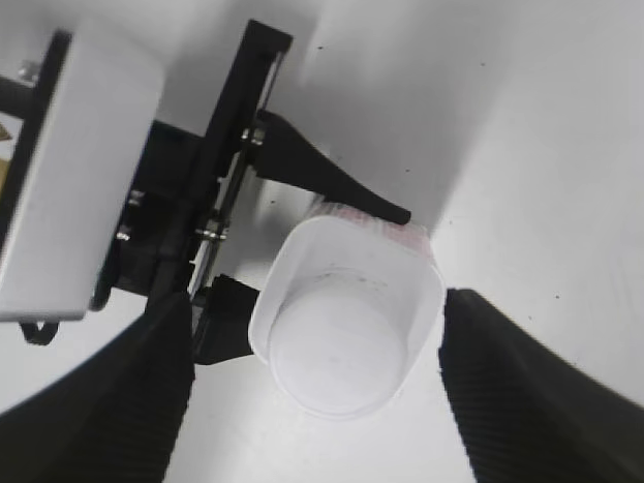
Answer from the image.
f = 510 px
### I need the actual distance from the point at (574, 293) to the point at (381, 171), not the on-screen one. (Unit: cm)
11.1 centimetres

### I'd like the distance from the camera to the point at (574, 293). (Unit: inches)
9.8 inches

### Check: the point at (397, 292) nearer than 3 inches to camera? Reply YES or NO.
NO

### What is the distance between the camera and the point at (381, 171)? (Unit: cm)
24.9 centimetres

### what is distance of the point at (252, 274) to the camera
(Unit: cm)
27.6 centimetres

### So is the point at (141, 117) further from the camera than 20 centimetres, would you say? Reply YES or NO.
NO

